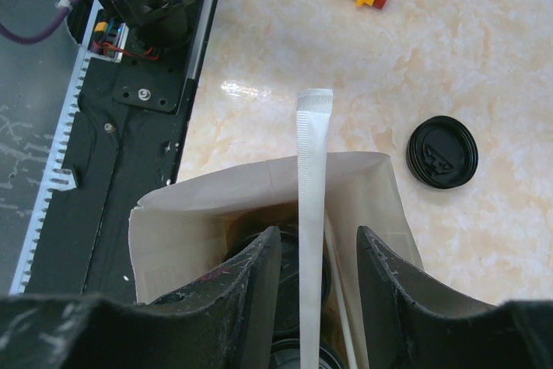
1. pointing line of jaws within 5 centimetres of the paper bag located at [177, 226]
No.
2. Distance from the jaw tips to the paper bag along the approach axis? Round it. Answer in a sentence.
The approach-axis offset between the TCP and the paper bag is 2 centimetres.
